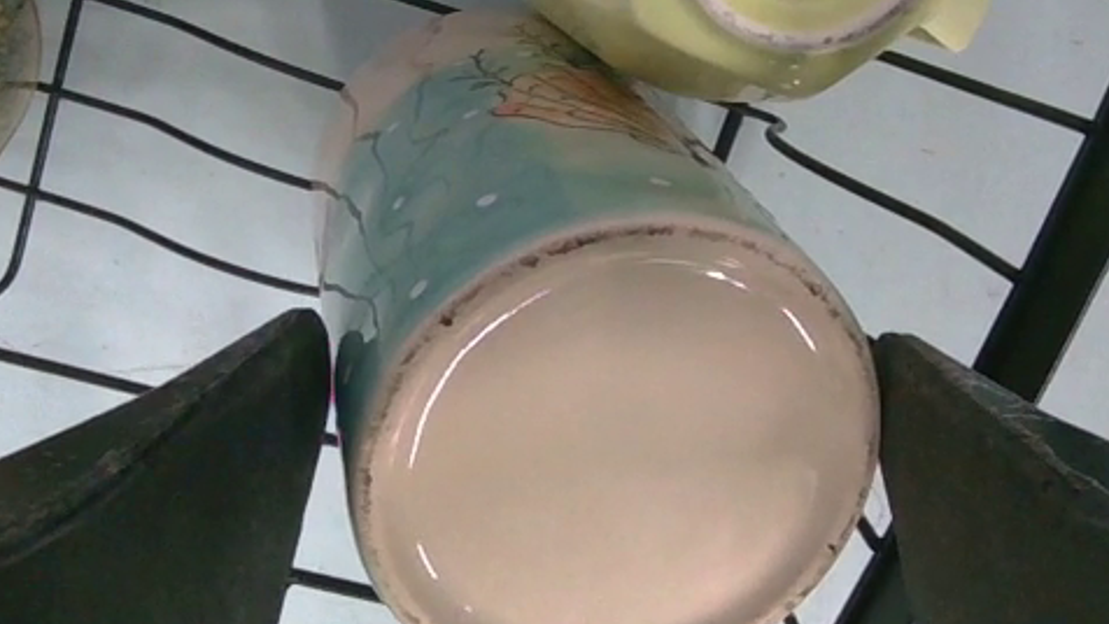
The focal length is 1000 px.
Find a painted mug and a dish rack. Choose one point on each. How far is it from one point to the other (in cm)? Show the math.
Painted mug: pixel (604, 376), depth ≈ 12.6 cm
Dish rack: pixel (29, 217), depth ≈ 27.6 cm
Offset across the image ≈ 16.1 cm
Depth offset = 27.6 - 12.6 = 15.0 cm
Distance = sqrt(offset across the image^2 + depth offset^2) = sqrt(16.1^2 + 15.0^2) = 22.0 cm
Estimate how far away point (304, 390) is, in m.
0.139
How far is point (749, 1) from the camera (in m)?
0.149
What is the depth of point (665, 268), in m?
0.123
